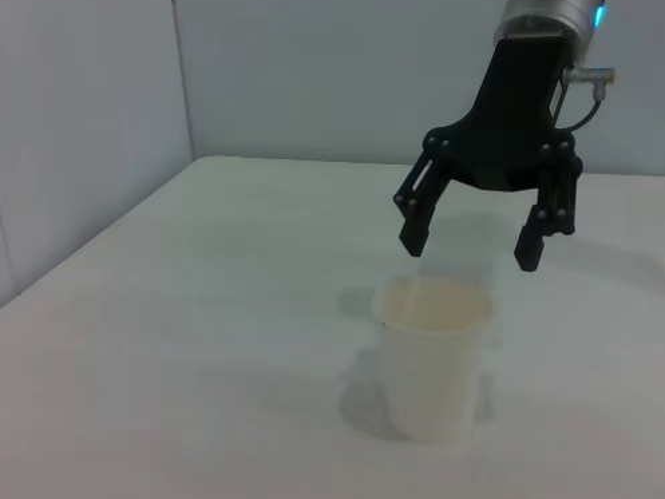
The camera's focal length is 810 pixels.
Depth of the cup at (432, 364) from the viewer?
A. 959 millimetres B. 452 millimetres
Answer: B.
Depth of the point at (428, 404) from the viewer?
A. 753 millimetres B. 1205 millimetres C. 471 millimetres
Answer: C.
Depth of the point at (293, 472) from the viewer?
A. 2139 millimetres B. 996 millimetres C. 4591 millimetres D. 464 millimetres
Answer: D.
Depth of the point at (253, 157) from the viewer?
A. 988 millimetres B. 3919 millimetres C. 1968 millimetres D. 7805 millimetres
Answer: A.
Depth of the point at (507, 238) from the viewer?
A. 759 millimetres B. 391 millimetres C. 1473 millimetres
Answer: A.
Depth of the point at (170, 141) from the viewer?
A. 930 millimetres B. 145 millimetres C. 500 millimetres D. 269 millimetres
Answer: A.
